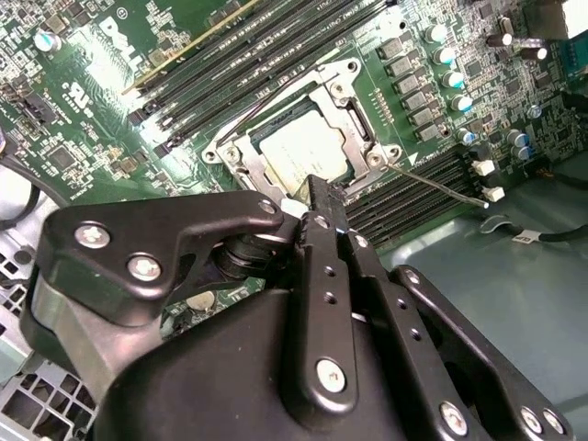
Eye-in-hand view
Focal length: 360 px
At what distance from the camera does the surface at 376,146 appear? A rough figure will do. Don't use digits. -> twenty-one centimetres
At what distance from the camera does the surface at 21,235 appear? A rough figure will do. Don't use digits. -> twenty-four centimetres
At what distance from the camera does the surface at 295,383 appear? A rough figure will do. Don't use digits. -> six centimetres
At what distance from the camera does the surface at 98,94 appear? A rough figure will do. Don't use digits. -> twenty centimetres
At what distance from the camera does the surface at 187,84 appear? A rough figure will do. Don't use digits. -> nineteen centimetres
